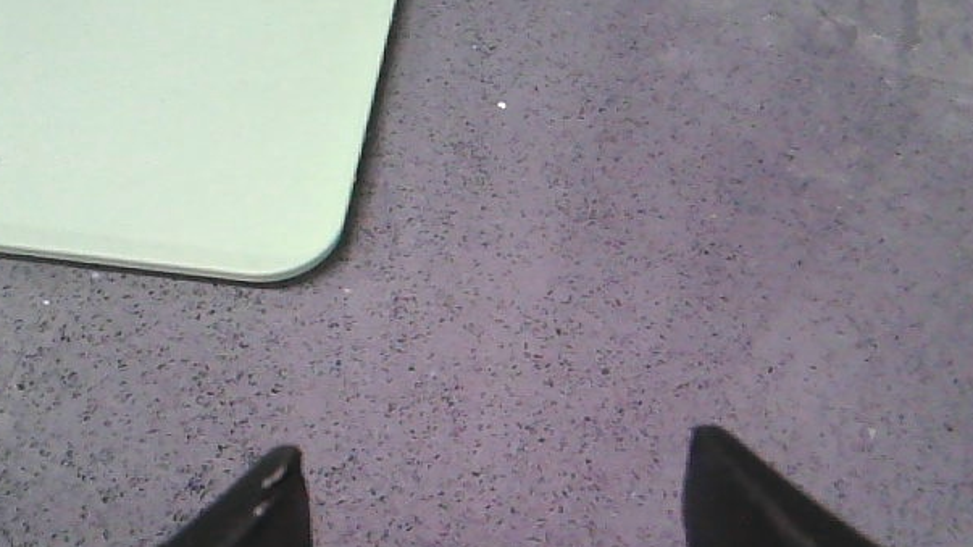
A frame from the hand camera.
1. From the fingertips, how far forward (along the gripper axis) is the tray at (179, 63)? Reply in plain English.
Along the gripper's pointing direction, the tray at (179, 63) lies ahead of the fingertips by 0.334 m.
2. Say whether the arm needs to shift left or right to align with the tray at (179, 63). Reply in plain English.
Aligning the TCP with the tray at (179, 63) requires a shift to the left.
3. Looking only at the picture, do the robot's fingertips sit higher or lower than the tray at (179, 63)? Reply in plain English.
In the picture, the robot's fingertips appear lower than the tray at (179, 63).
